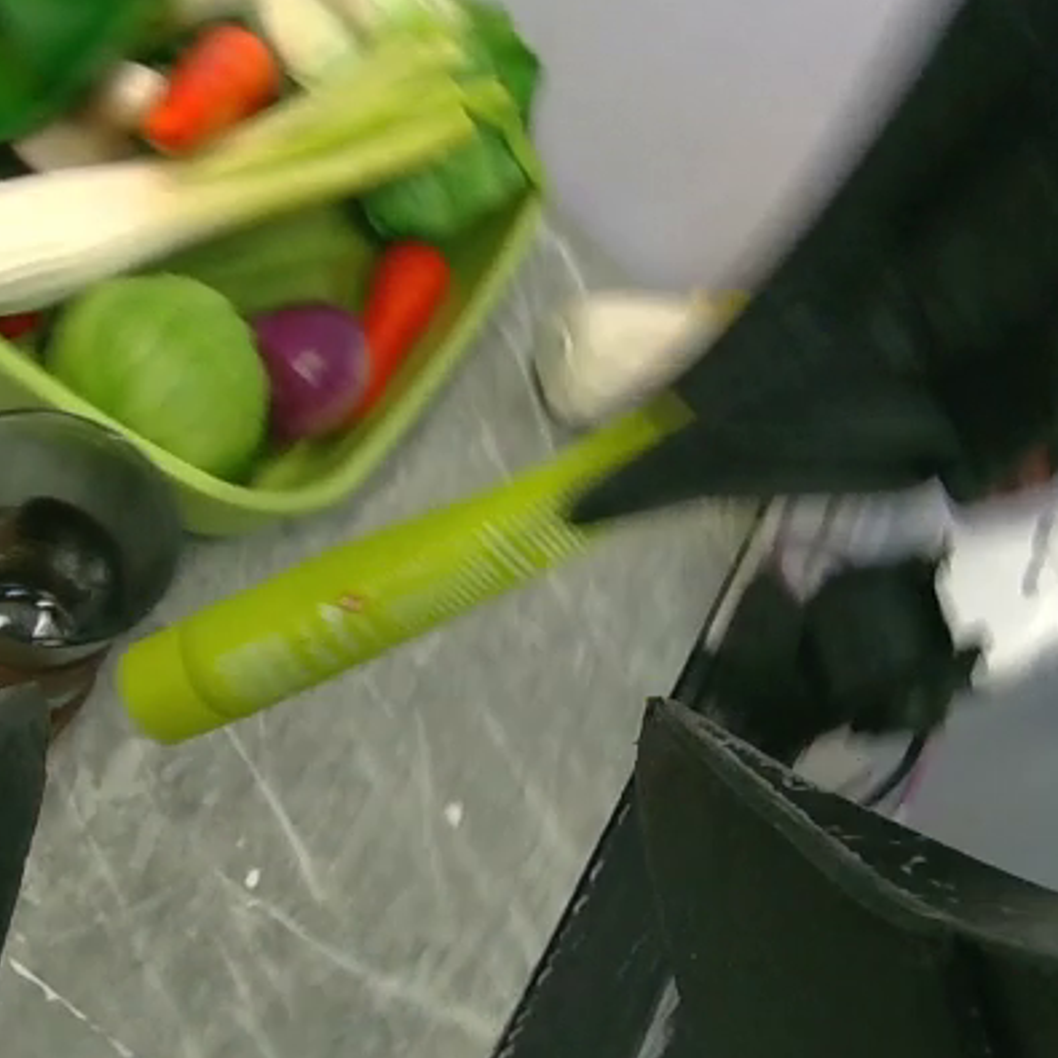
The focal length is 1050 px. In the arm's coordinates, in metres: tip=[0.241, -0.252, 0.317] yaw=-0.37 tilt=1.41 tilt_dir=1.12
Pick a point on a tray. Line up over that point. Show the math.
Tray: pixel (1, 376)
Where the gripper would land: (19, 998)
Gap right in the picture ≈ -0.057 m
Gap up in the picture ≈ 0.219 m
Picture right, in the arm's axes = (cos(yaw), sin(yaw)) = (cos(-0.37), sin(-0.37)) = (0.932, -0.362)
Picture up, in the arm's axes = (-sin(yaw), cos(yaw)) = (0.362, 0.932)
Move = gap right × picture right + gap up × picture up = -0.057 × (0.932, -0.362) + 0.219 × (0.362, 0.932) = (0.026, 0.225) m
Goal = tip + move = (0.241, -0.252) + (0.026, 0.225) = (0.267, -0.027) m
Length of the move = √(0.026² + 0.225²) = 0.226 m
Lined up already (within 0.02 m)? 0.226 ≥ 0.02, so no
